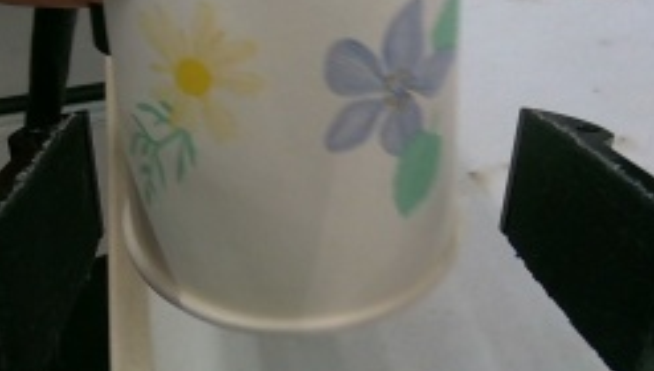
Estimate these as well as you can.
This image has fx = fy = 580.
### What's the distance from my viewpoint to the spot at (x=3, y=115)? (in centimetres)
142.6 cm.

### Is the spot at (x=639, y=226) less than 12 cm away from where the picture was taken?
Yes.

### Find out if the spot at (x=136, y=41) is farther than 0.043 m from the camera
Yes.

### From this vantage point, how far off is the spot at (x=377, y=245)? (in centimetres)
9.5 cm.

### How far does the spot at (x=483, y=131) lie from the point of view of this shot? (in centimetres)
27.3 cm.

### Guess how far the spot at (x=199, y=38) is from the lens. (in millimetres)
76 mm.

